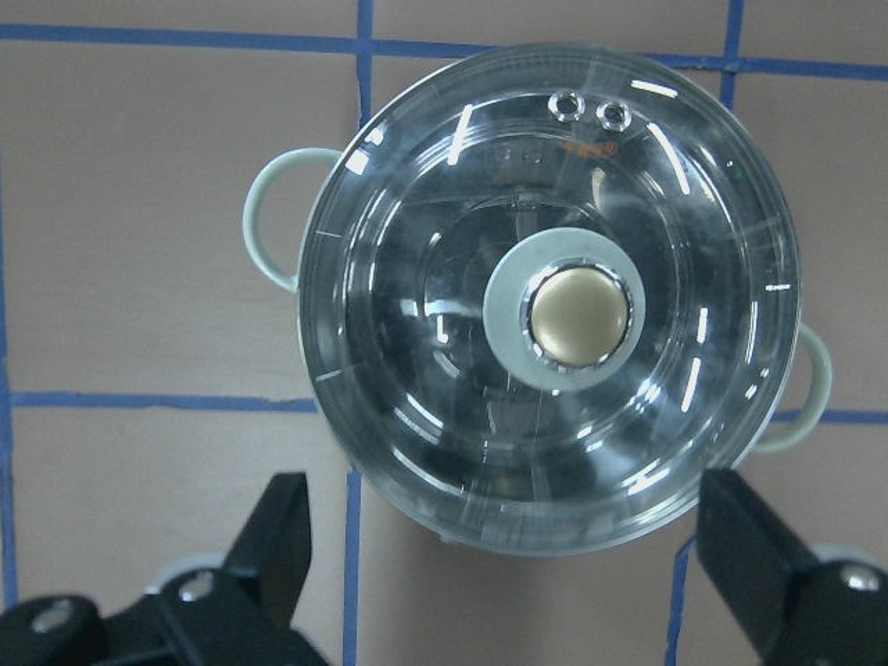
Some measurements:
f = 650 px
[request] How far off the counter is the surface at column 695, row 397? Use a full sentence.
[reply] Relative to the counter, the height of the surface at column 695, row 397 is 10.8 cm.
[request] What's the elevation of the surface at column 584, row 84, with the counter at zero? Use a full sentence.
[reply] The surface at column 584, row 84 is 12.4 cm above the counter.
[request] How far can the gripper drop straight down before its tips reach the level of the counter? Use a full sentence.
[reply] To bring its tips level with the counter, the hand must descend 28.6 cm.
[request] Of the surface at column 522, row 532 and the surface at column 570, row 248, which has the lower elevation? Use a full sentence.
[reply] The one that's lower is the surface at column 522, row 532.
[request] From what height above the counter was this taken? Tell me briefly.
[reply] The lens's height over the counter is 43.8 cm.
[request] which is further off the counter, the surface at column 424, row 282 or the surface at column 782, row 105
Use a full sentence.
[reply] Of the surface at column 424, row 282 and the surface at column 782, row 105, the surface at column 424, row 282 is higher.
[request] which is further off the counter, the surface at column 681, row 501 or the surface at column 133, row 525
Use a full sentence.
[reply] Of the surface at column 681, row 501 and the surface at column 133, row 525, the surface at column 681, row 501 is higher.
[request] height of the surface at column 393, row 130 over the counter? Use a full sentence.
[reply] Relative to the counter, the height of the surface at column 393, row 130 is 12.9 cm.
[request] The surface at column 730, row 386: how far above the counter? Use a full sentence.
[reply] Relative to the counter, the height of the surface at column 730, row 386 is 12.2 cm.
